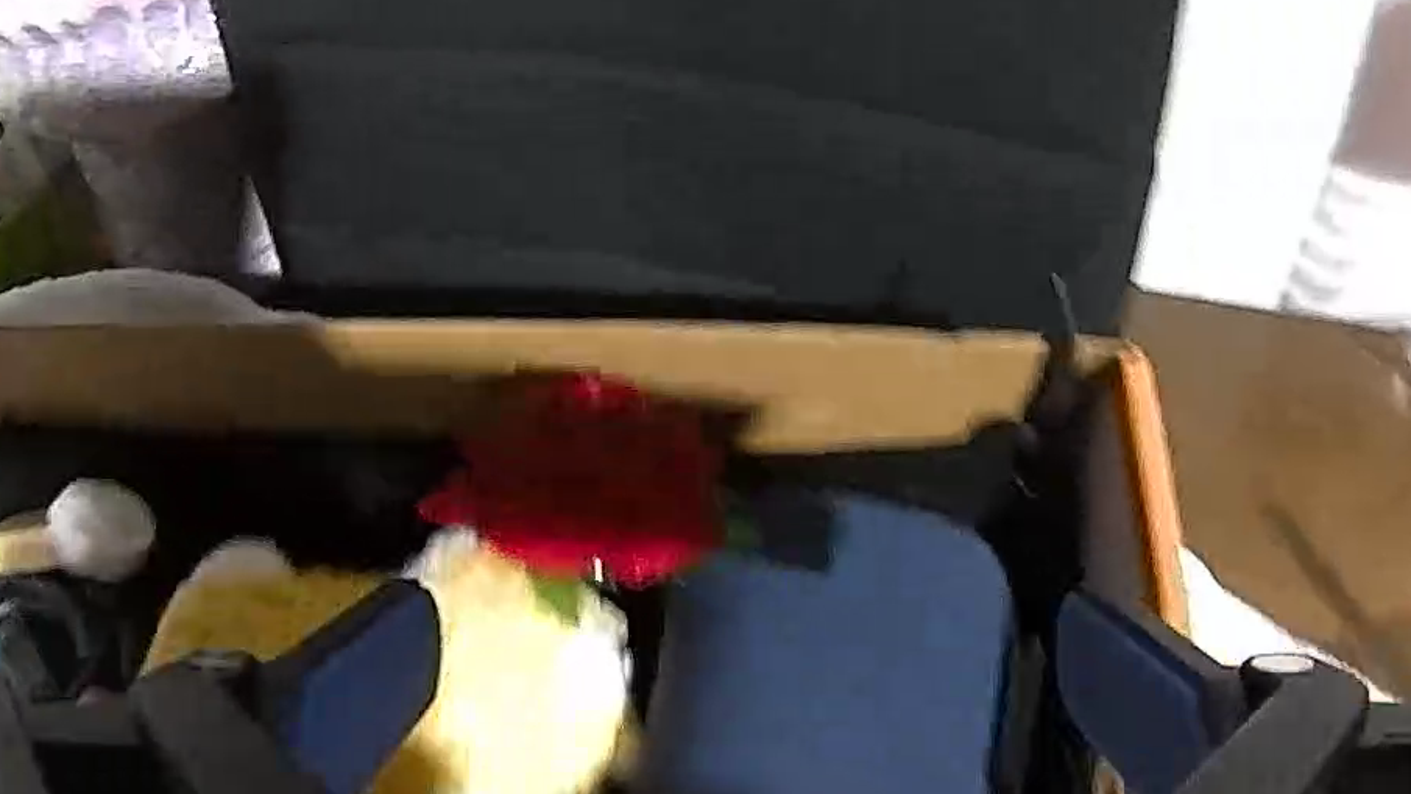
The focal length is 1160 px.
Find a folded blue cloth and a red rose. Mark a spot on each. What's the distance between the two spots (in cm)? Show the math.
Folded blue cloth: pixel (842, 698), depth ≈ 20.5 cm
Red rose: pixel (593, 495), depth ≈ 21.9 cm
Offset across the image ≈ 5.9 cm
Depth offset = 21.9 - 20.5 = 1.4 cm
Distance = √(offset across the image² + depth offset²) = √(5.9² + 1.4²) = 6.1 cm
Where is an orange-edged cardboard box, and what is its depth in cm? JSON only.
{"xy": [501, 364], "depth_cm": 25.0}
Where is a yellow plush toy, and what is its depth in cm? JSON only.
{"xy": [518, 698], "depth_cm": 20.7}
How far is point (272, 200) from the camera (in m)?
0.34
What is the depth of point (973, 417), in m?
0.25
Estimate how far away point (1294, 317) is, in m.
0.39
